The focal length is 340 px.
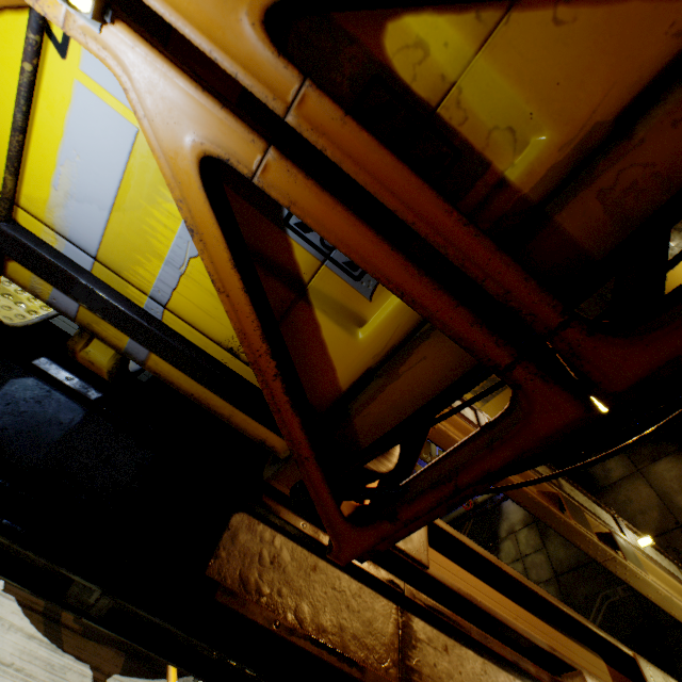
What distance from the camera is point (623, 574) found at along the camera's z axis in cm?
447

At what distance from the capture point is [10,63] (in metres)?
0.96

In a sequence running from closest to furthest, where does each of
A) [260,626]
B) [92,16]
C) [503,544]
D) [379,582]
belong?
[92,16] < [260,626] < [379,582] < [503,544]

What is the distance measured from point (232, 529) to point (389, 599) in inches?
42.4

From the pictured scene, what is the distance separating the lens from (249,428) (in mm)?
1456

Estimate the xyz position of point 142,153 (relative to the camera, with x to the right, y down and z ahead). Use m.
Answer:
(-0.59, -0.56, 1.01)

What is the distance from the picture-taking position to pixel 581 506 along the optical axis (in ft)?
15.8

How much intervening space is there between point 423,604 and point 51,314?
8.80 feet

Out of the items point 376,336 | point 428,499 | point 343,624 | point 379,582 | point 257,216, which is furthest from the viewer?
point 379,582

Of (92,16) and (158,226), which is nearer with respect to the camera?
(92,16)

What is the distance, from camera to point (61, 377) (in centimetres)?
175

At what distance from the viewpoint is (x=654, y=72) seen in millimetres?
752

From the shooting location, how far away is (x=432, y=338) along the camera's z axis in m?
1.13

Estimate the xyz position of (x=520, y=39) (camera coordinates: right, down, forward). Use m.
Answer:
(0.40, -0.67, 0.76)

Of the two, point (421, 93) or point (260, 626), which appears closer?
point (421, 93)

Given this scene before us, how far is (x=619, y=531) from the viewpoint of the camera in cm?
523

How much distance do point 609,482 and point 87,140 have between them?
38.7ft

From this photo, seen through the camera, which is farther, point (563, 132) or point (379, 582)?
point (379, 582)

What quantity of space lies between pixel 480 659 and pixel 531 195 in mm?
2755

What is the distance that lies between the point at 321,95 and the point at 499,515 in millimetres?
12996

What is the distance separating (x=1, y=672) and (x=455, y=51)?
730 cm

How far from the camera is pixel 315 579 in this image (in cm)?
189

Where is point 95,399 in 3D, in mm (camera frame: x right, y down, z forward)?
(-1280, 303, 1777)
